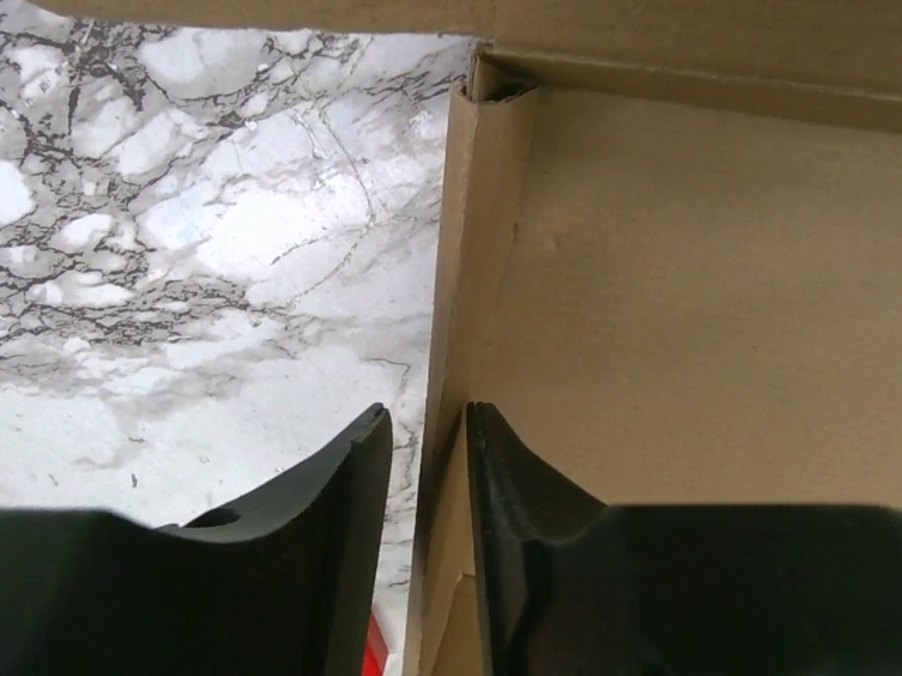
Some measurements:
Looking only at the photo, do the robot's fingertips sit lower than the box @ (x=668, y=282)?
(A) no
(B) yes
B
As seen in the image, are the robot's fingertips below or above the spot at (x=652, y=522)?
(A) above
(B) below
A
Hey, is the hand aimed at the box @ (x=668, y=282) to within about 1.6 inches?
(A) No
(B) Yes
A
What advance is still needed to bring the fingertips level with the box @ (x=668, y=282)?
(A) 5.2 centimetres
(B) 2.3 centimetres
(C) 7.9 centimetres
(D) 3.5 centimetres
D
